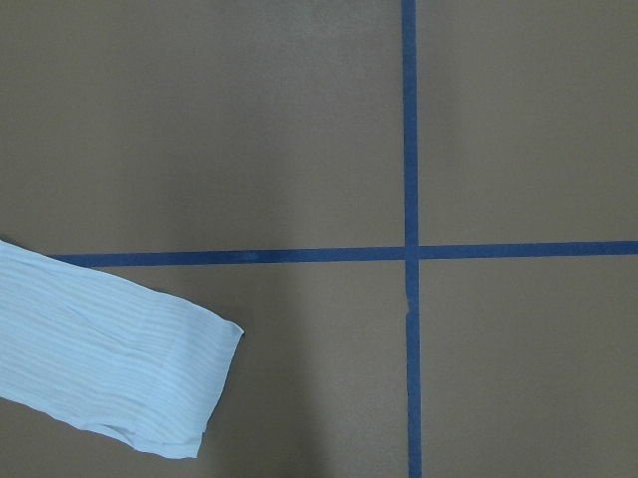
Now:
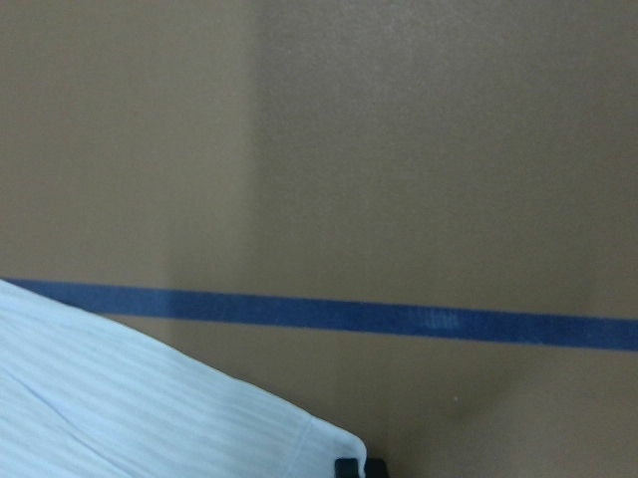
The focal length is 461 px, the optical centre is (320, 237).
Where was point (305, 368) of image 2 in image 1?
[192, 284]
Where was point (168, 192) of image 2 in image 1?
[125, 210]
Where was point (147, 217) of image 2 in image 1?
[116, 222]
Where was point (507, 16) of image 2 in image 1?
[260, 127]
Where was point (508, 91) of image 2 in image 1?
[264, 157]
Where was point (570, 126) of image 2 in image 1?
[290, 169]
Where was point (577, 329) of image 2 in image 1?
[305, 254]
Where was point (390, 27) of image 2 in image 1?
[213, 134]
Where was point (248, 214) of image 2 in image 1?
[161, 217]
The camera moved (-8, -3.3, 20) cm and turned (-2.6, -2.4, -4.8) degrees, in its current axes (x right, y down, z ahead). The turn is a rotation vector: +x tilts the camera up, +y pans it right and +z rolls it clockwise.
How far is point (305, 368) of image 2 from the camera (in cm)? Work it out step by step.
Same point in image 1: (192, 284)
Lens distortion: small
Corrected for the turn = (192, 284) rotated by (2.6, 2.4, 4.8) degrees = (210, 253)
Disparity in y = 253 - 368 = -115 px
Pixels from centre = 253 - 237 = 16 px
Depth = (focal length × move down - pixels from centre × move ahead) / disparity = (461 × (-3.3) - 16 × 20) / (-115) = (-1521.3 - 320) / (-115) = -1841.3 / (-115) = 16.0 cm
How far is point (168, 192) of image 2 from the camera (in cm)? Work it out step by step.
Same point in image 1: (125, 210)
Lens distortion: small
Corrected for the turn = (125, 210) rotated by (2.6, 2.4, 4.8) degrees = (150, 174)
Disparity in x = 150 - 168 = -18 px
Pixels from centre = 150 - 320 = -170 px
Depth = (focal length × move right - pixels from centre × move ahead) / disparity = (461 × (-8) - (-170) × 20) / (-18) = (-3688 - (-3400)) / (-18) = -288 / (-18) = 16.0 cm
